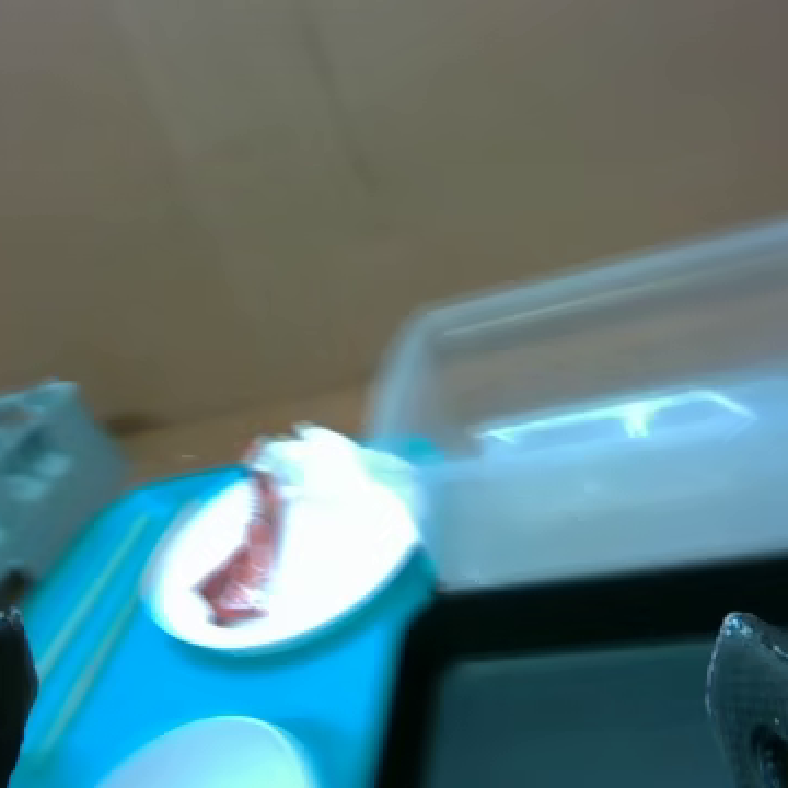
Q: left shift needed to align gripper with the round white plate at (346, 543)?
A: yes
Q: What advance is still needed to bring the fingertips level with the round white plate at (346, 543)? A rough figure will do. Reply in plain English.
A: The axial distance from the jaws to the round white plate at (346, 543) is 31 cm.
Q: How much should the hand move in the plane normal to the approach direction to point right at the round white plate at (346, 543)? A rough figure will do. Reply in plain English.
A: To line the gripper up with the round white plate at (346, 543) in its own frame, it should move 2 cm to the left and 21 cm down.
